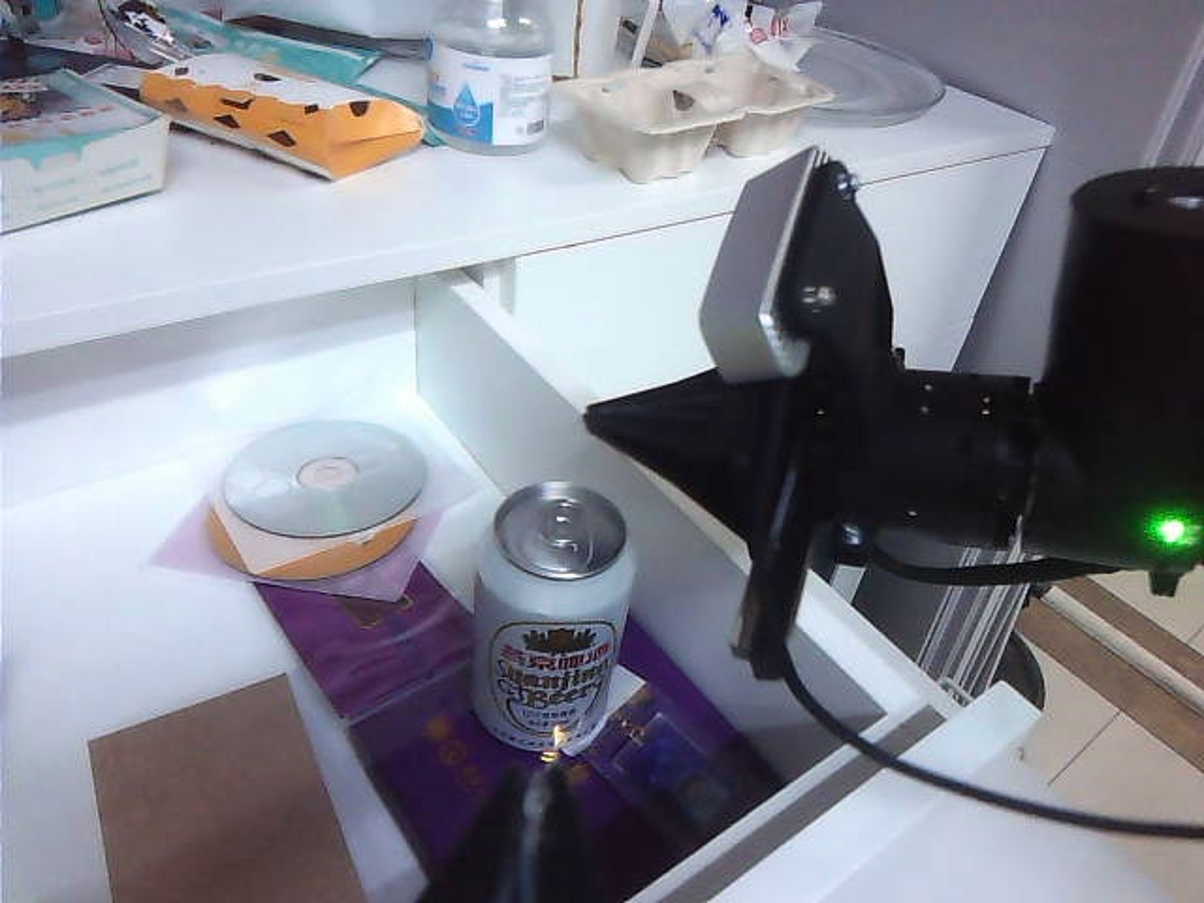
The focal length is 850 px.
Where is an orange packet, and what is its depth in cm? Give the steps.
Pixel: (283, 113)
Opposite edges: (268, 155), (291, 76)
Span in pixels = √((291 - 268)² + (155 - 76)²) = 82 px
Physical span ≈ 5.3 cm
Depth = focal length × physical span / span in pixels = 850 × 5.3 / 82 = 54.9 cm
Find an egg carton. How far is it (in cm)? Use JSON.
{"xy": [689, 106], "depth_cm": 61.5}
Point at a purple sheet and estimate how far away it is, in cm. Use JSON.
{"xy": [367, 649], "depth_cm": 43.5}
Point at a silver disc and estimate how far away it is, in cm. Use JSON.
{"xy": [326, 476], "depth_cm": 54.0}
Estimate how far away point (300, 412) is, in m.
0.580
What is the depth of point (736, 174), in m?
0.632
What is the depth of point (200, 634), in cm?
44.5
